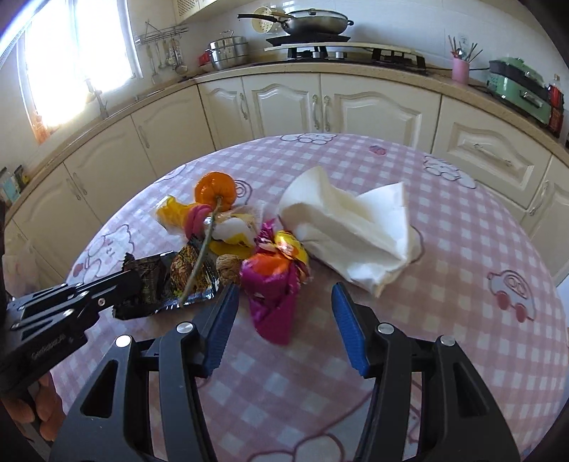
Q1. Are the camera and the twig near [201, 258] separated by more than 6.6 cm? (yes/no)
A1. Yes

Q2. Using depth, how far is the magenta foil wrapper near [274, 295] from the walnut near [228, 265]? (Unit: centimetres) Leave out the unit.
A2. 4.5

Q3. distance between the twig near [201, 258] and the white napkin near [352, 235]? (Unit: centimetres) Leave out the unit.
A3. 10.2

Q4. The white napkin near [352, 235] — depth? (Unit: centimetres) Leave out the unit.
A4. 11.9

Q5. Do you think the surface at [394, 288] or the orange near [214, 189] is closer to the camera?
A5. surface at [394, 288]

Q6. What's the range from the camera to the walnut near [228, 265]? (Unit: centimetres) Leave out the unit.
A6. 14.6

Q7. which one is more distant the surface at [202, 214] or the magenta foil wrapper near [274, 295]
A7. surface at [202, 214]

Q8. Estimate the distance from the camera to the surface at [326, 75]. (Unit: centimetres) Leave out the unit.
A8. 59.4

